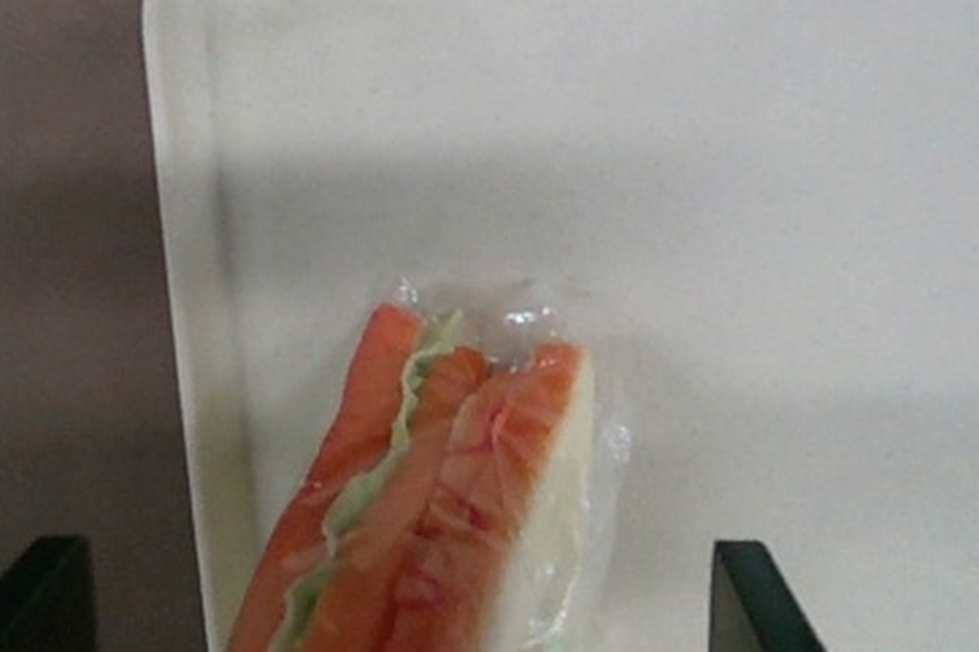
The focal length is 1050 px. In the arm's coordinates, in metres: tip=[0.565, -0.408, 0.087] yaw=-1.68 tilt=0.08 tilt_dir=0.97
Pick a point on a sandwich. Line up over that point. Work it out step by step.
Sandwich: at (428, 612)
Going straight down, the gripper lands at: (418, 531)
Error right in the image ≈ 0.003 m
Error up in the image ≈ -0.009 m
Image right, in the arm's axes = (cos(yaw), sin(yaw)) = (cos(-1.68), sin(-1.68)) = (-0.109, -0.994)
Image up, in the arm's axes = (-sin(yaw), cos(yaw)) = (0.994, -0.109)
Move = error right × image right + error up × image up = 0.003 × (-0.109, -0.994) + (-0.009) × (0.994, -0.109) = (-0.009, -0.002) m
Goal = tip + move = (0.565, -0.408) + (-0.009, -0.002) = (0.556, -0.410) m
Length of the move = √((-0.009)² + (-0.002)²) = 0.009 m
Lined up to begin with (within 0.02 m)? 0.009 < 0.02, so yes
